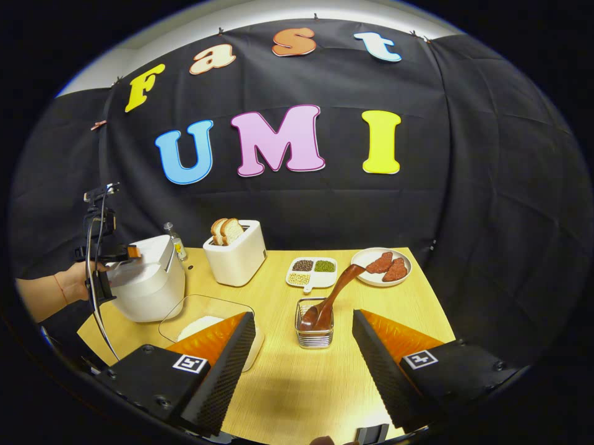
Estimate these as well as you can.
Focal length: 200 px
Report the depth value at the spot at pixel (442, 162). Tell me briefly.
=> Approximately 0.642m.
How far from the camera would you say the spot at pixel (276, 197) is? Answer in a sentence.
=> The camera is 0.795m from the spot at pixel (276, 197).
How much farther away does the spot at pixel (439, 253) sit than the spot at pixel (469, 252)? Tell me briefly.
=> Just about 0.185m.
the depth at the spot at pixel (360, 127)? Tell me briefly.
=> About 0.638m.
